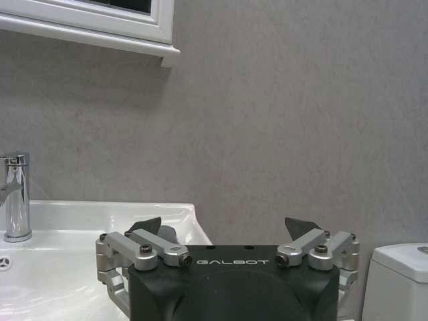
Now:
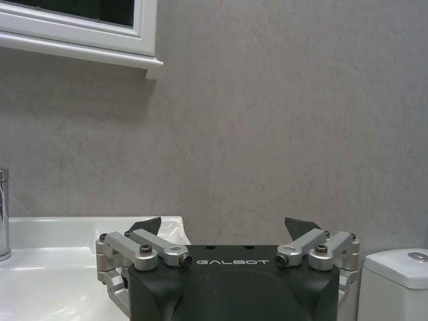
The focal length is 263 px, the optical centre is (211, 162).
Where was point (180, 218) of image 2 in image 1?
[192, 205]
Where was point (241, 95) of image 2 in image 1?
[256, 85]
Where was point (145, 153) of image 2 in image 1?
[159, 141]
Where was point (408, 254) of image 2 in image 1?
[418, 248]
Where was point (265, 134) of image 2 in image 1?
[279, 124]
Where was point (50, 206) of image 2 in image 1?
[67, 191]
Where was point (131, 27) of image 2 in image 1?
[148, 13]
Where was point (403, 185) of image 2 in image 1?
[417, 179]
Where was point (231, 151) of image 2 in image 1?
[244, 141]
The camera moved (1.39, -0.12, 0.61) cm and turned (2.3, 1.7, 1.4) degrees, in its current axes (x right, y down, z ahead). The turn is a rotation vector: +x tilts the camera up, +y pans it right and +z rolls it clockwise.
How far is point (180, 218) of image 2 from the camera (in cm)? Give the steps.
In image 1: (192, 205)
Lens distortion: small
With the camera's turn undone = (192, 205) rotated by (-2.3, -1.7, -1.4) degrees = (185, 217)
Disparity in x = 185 - 180 = 5 px, too small to triangulate
Estimated depth ~ 71.1 cm
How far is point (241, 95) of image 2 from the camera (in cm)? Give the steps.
In image 1: (256, 85)
Lens distortion: small
With the camera's turn undone = (256, 85) rotated by (-2.3, -1.7, -1.4) degrees = (246, 96)
Disparity in x = 246 - 241 = 5 px, too small to triangulate
Estimated depth ~ 77.3 cm
